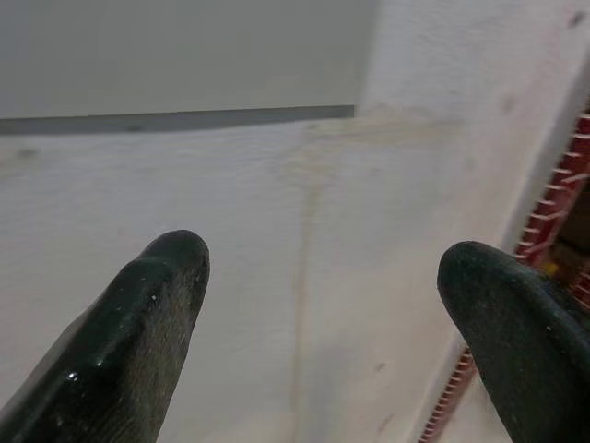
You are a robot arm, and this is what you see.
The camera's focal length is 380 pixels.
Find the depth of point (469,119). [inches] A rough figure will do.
13 inches.

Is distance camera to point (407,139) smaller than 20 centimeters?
No.

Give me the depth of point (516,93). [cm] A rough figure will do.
33 centimeters.

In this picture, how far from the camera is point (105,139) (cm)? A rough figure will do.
20 centimeters.

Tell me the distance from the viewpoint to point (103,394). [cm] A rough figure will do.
5 centimeters.

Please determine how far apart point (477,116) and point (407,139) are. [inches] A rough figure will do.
3 inches.

